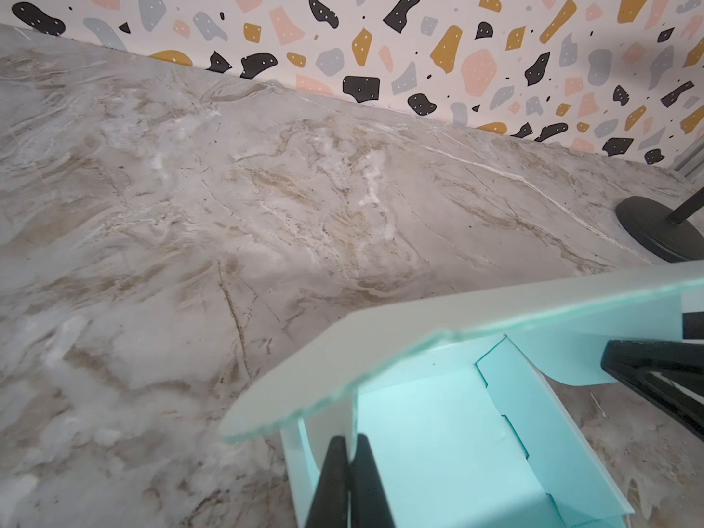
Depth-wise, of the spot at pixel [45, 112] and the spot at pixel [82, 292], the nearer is the spot at pixel [82, 292].
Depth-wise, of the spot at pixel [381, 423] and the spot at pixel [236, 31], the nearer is the spot at pixel [381, 423].
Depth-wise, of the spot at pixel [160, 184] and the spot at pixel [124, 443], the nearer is the spot at pixel [124, 443].
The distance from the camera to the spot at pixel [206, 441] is 171 mm.
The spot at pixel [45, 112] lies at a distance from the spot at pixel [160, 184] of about 131 mm.
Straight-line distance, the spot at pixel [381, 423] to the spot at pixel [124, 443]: 137 mm.
